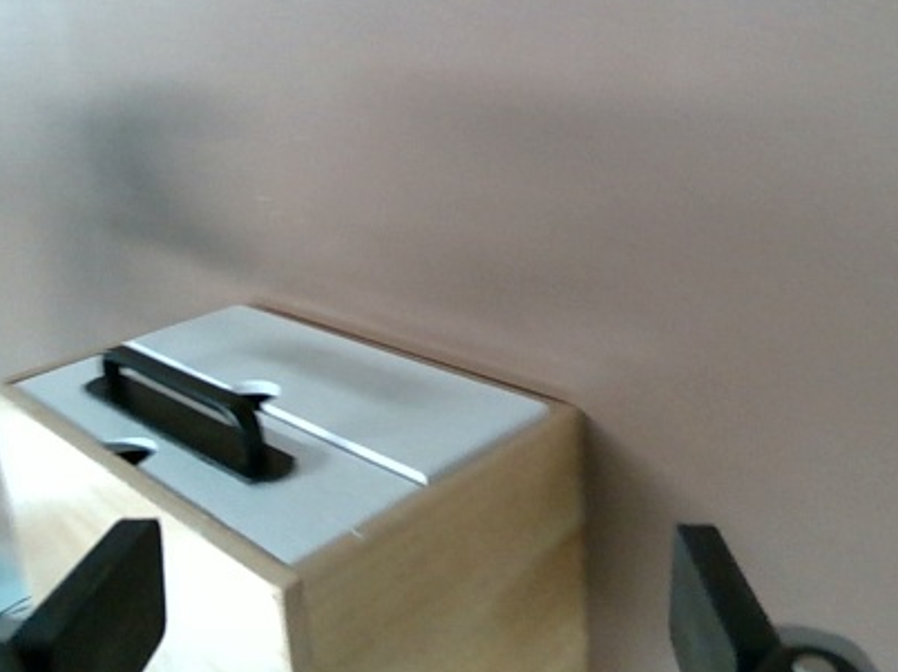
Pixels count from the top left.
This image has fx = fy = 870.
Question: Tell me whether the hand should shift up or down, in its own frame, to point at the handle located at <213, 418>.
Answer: down

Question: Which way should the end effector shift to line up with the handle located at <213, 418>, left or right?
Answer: left

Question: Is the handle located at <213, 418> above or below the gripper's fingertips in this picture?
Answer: above

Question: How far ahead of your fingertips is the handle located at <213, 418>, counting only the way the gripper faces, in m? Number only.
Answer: 0.292

